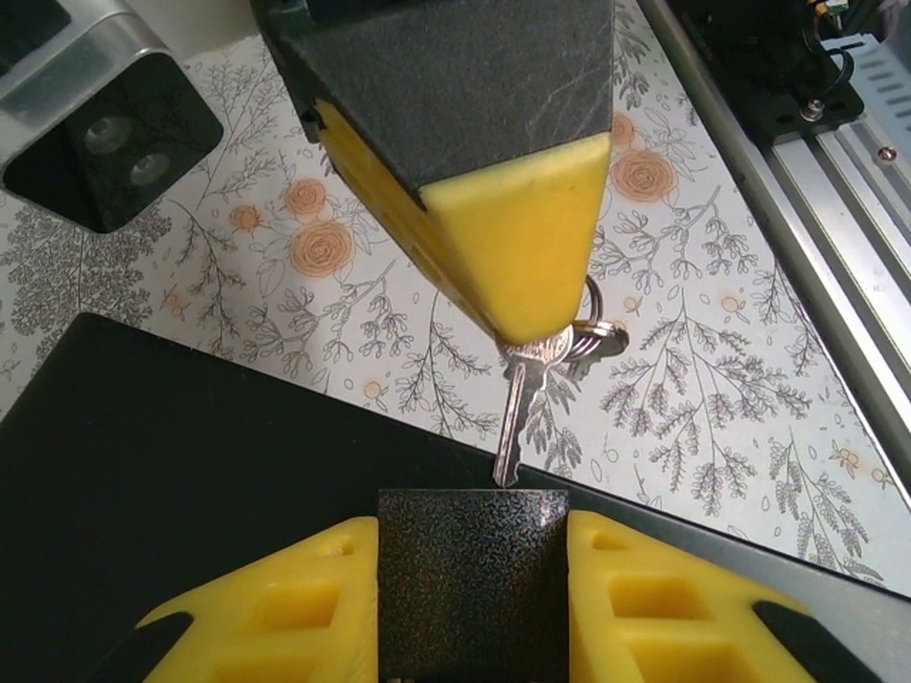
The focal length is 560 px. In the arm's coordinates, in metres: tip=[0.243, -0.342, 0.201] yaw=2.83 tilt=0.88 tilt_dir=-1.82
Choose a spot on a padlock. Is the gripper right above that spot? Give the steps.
Padlock: pixel (473, 571)
Spot straight below the gripper: (471, 545)
Gap right in the picture ≈ 0.002 m
Gap up in the picture ≈ -0.005 m
Picture right, in the arm's axes = (cos(yaw), sin(yaw)) = (cos(2.83), sin(2.83)) = (-0.952, 0.307)
Picture up, in the arm's axes = (-sin(yaw), cos(yaw)) = (-0.307, -0.952)
Move = gap right × picture right + gap up × picture up = 0.002 × (-0.952, 0.307) + (-0.005) × (-0.307, -0.952) = (0.000, 0.005) m
Target = tip + move = (0.243, -0.342) + (0.000, 0.005) = (0.243, -0.337) m
Distance to move = √(0.000² + 0.005²) = 0.005 m
Lined up (within 0.02 m)? 0.005 < 0.02, so yes
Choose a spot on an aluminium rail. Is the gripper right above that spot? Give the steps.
Aluminium rail: pixel (797, 214)
Spot straight below the gripper: (471, 545)
Gap right in the picture ≈ 0.184 m
Gap up in the picture ≈ 0.195 m
Picture right, in the arm's axes = (cos(yaw), sin(yaw)) = (cos(2.83), sin(2.83)) = (-0.952, 0.307)
Picture up, in the arm's axes = (-sin(yaw), cos(yaw)) = (-0.307, -0.952)
Move = gap right × picture right + gap up × picture up = 0.184 × (-0.952, 0.307) + 0.195 × (-0.307, -0.952) = (-0.235, -0.129) m
Target = tip + move = (0.243, -0.342) + (-0.235, -0.129) = (0.008, -0.471) m
Distance to move = √((-0.235)² + (-0.129)²) = 0.268 m
Lined up (within 0.02 m)? 0.268 ≥ 0.02, so no
